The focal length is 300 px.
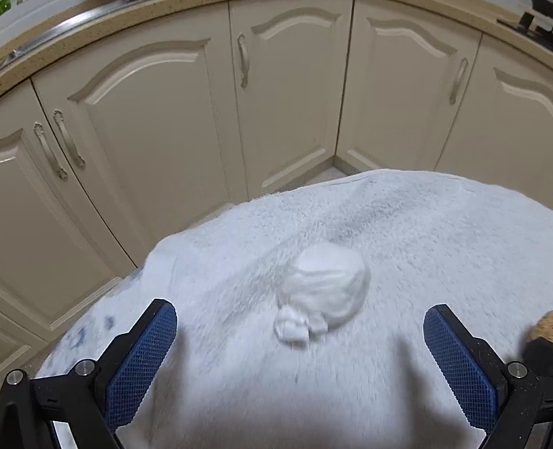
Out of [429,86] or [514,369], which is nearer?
[514,369]

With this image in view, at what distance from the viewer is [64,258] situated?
620mm

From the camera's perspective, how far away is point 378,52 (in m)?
0.721

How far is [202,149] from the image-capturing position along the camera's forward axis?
29.22 inches

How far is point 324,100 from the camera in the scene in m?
0.915

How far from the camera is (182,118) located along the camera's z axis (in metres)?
0.646

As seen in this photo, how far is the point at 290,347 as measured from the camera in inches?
6.23

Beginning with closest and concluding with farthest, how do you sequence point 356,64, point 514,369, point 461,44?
point 514,369
point 461,44
point 356,64

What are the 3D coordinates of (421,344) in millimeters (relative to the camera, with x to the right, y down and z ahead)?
(81, 69, 154)

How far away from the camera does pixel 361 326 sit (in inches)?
6.46

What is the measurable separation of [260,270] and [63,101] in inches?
20.18

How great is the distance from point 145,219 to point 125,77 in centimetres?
36.6

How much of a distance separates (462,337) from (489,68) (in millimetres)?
705

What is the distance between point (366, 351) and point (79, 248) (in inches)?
28.14

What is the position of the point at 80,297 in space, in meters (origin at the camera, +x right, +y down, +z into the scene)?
(-0.546, 0.200, 0.719)

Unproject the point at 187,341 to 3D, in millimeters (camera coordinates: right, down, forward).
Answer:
(-50, 65, 161)

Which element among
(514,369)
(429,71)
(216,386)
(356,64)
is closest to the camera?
(514,369)

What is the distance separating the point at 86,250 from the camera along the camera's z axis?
66.2 cm

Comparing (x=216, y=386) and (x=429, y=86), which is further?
(x=429, y=86)

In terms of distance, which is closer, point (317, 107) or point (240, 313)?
point (240, 313)

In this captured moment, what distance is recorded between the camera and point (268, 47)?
66.4 cm

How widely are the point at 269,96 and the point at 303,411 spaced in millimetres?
768

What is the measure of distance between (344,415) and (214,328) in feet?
0.276
